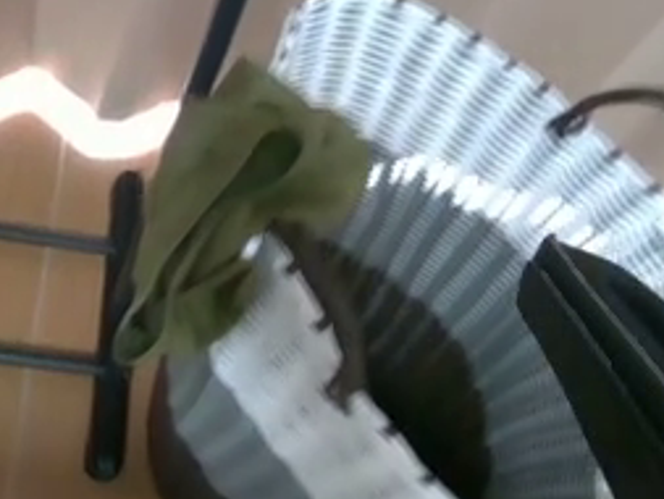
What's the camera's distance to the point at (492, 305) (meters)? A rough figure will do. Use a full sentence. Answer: The distance between the lens and the point at (492, 305) is 0.79 m.
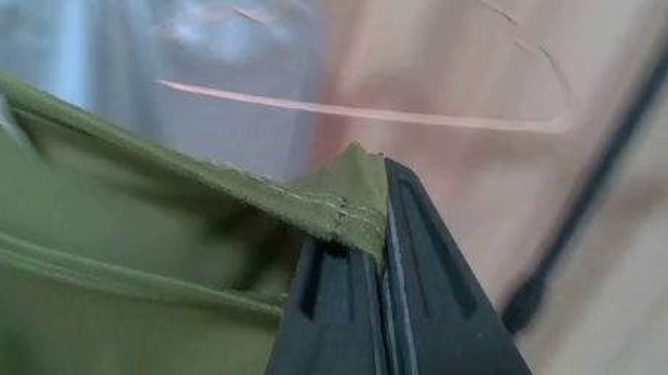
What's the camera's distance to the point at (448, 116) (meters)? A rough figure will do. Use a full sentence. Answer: The distance between the lens and the point at (448, 116) is 0.66 m.
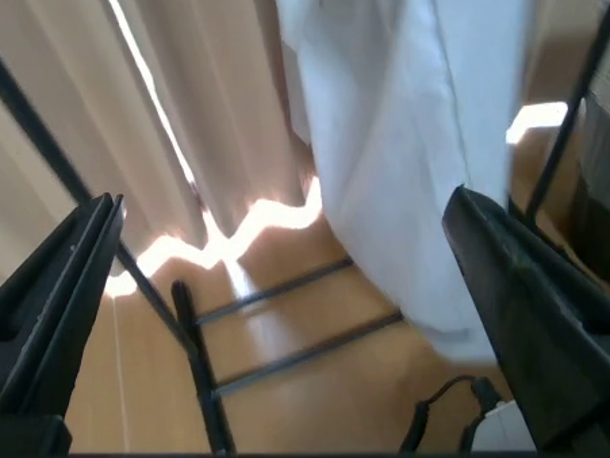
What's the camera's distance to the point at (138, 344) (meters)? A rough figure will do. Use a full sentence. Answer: The distance between the lens and the point at (138, 344) is 0.89 m.
